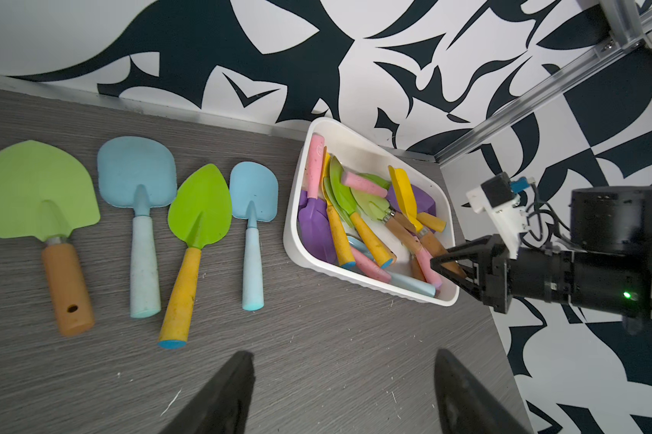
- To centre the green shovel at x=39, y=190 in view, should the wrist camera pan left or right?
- left
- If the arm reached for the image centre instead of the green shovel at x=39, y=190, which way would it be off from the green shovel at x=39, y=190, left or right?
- right
